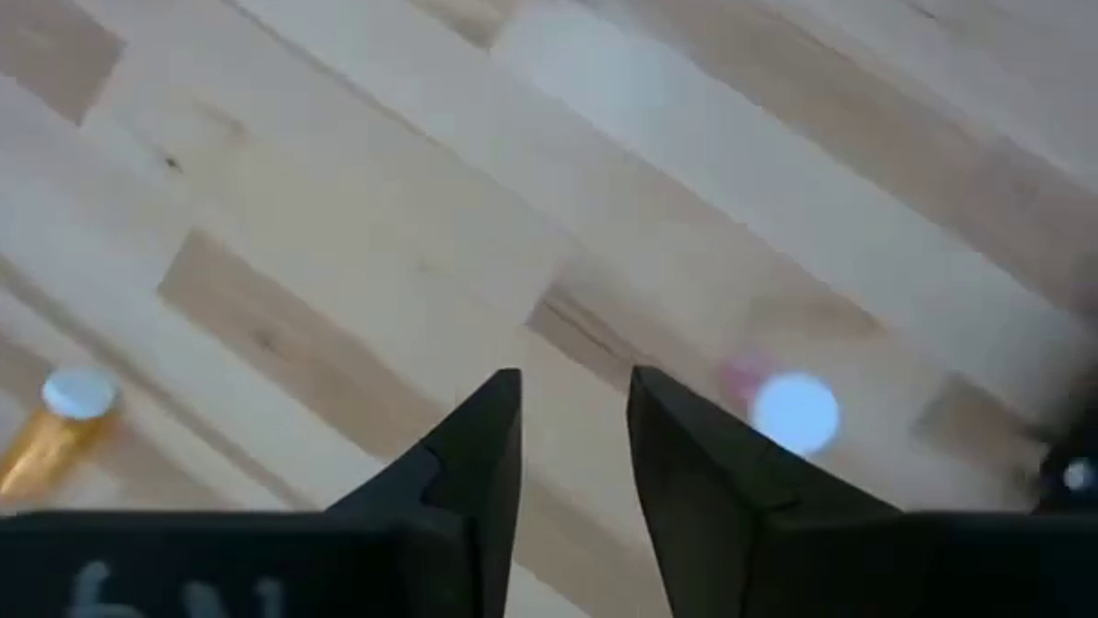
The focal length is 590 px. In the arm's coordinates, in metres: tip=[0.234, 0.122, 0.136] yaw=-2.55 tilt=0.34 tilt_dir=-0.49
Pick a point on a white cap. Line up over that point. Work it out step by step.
White cap: at (81, 388)
Going straight down, the gripper lands at: (603, 316)
Gap right in the image ≈ -0.237 m
Gap up in the image ≈ -0.036 m
Image right, in the arm's axes = (cos(yaw), sin(yaw)) = (cos(-2.55), sin(-2.55)) = (-0.830, -0.558)
Image up, in the arm's axes = (-sin(yaw), cos(yaw)) = (0.558, -0.830)
Move = gap right × image right + gap up × image up = -0.237 × (-0.830, -0.558) + (-0.036) × (0.558, -0.830) = (0.177, 0.162) m
Target = tip + move = (0.234, 0.122) + (0.177, 0.162) = (0.411, 0.284) m
Distance to move = √(0.177² + 0.162²) = 0.240 m
Lined up to begin with (within 0.02 m)? 0.240 ≥ 0.02, so no
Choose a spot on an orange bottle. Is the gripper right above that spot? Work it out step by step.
Orange bottle: at (68, 425)
Going straight down, the gripper lands at: (603, 316)
Gap right in the image ≈ -0.247 m
Gap up in the image ≈ -0.053 m
Image right, in the arm's axes = (cos(yaw), sin(yaw)) = (cos(-2.55), sin(-2.55)) = (-0.830, -0.558)
Image up, in the arm's axes = (-sin(yaw), cos(yaw)) = (0.558, -0.830)
Move = gap right × image right + gap up × image up = -0.247 × (-0.830, -0.558) + (-0.053) × (0.558, -0.830) = (0.175, 0.182) m
Target = tip + move = (0.234, 0.122) + (0.175, 0.182) = (0.409, 0.304) m
Distance to move = √(0.175² + 0.182²) = 0.252 m
Lined up (within 0.02 m)? 0.252 ≥ 0.02, so no
